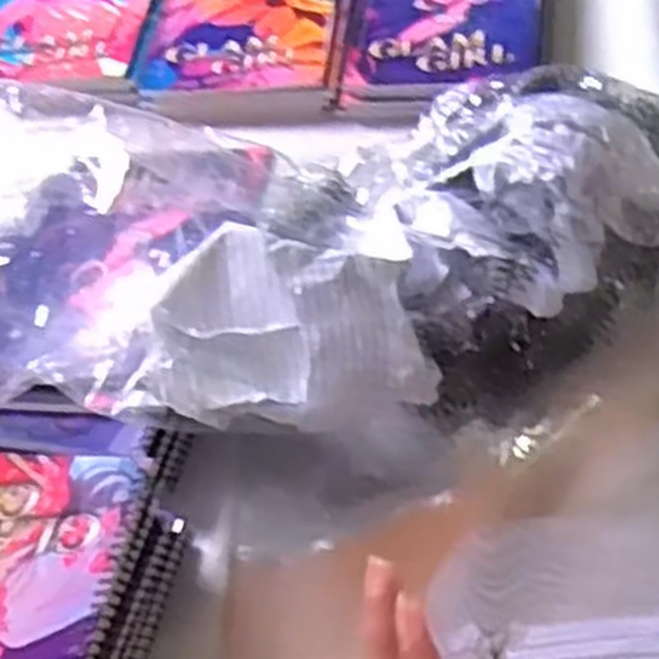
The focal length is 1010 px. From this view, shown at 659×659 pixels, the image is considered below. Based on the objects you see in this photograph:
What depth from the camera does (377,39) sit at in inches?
31.37

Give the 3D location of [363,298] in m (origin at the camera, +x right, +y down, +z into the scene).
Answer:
(0.019, -0.017, 0.556)

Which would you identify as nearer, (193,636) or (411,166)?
(193,636)

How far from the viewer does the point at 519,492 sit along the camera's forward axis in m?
0.559

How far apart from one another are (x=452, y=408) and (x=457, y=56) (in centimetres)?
30.9

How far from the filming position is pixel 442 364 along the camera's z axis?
0.586m

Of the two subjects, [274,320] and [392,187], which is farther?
[392,187]

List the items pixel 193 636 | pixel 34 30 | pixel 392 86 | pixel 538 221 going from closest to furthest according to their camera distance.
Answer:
pixel 193 636 → pixel 538 221 → pixel 392 86 → pixel 34 30

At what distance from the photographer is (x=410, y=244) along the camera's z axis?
60.4cm

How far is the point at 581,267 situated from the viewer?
590mm

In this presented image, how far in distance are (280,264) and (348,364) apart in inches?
2.64

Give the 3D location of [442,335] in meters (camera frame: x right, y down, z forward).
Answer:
(0.067, 0.004, 0.589)

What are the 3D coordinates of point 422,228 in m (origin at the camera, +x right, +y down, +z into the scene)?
(0.056, -0.060, 0.599)

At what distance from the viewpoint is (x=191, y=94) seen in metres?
0.796

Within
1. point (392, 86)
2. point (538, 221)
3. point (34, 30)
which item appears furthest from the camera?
point (34, 30)

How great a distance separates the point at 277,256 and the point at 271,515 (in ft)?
0.517

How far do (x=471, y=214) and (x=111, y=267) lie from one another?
0.744ft

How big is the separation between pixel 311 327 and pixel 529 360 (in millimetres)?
135

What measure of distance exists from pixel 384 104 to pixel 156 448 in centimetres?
33.7

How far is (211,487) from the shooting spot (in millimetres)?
611

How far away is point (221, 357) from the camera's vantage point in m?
0.539

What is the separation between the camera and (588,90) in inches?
24.99

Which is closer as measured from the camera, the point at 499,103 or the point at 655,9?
the point at 499,103
